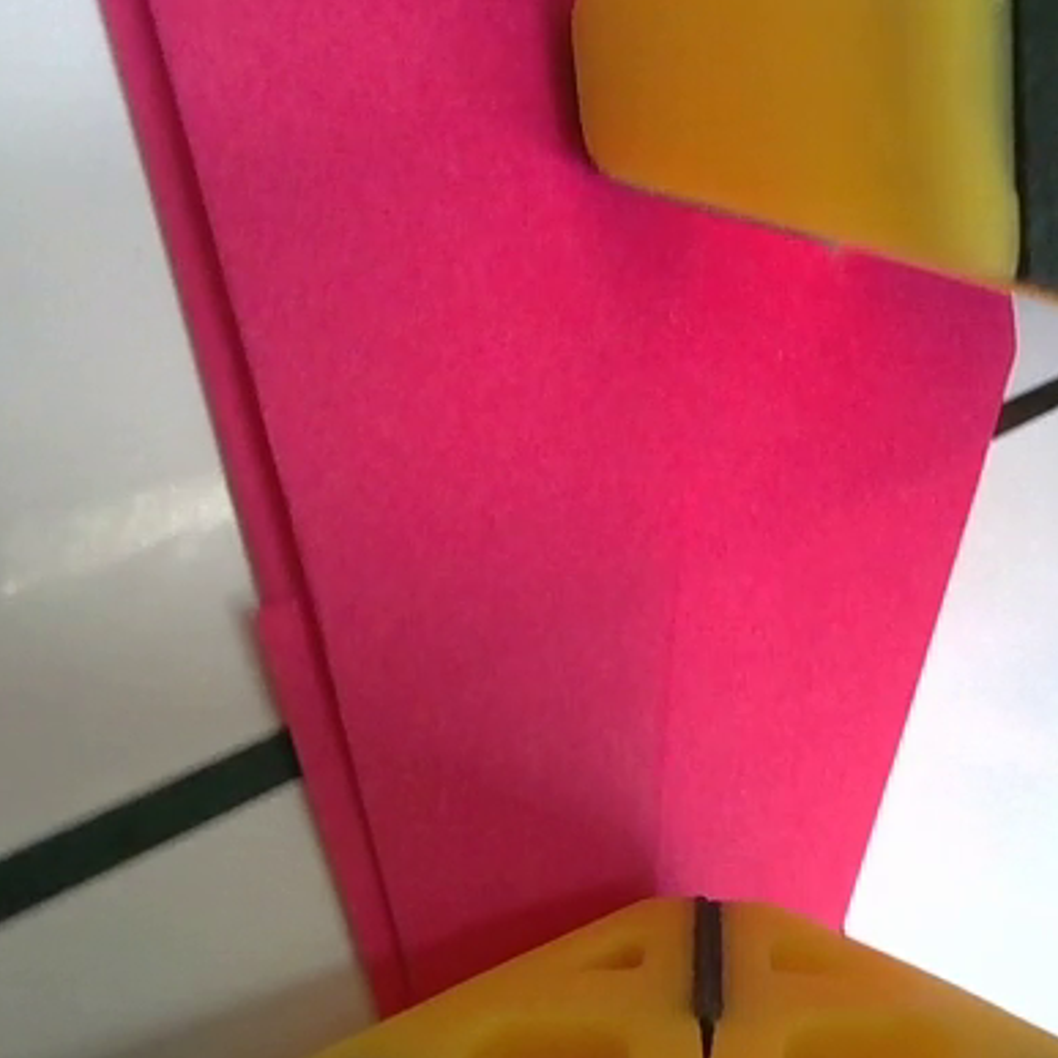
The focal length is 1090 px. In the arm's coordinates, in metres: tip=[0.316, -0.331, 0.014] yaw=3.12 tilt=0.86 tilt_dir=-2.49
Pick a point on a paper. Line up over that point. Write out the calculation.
Paper: at (616, 504)
Spot straight below the gripper: (661, 940)
Offset right in the image ≈ -0.006 m
Offset up in the image ≈ 0.039 m
Image right, in the arm's axes = (cos(yaw), sin(yaw)) = (cos(3.12), sin(3.12)) = (-1.000, 0.022)
Image up, in the arm's axes = (-sin(yaw), cos(yaw)) = (-0.022, -1.000)
Move = offset right × image right + offset up × image up = -0.006 × (-1.000, 0.022) + 0.039 × (-0.022, -1.000) = (0.005, -0.039) m
New position = tip + move = (0.316, -0.331) + (0.005, -0.039) = (0.321, -0.370) m
Distance to move = √(0.005² + (-0.039)²) = 0.039 m
Lined up already (within 0.02 m)? 0.039 ≥ 0.02, so no
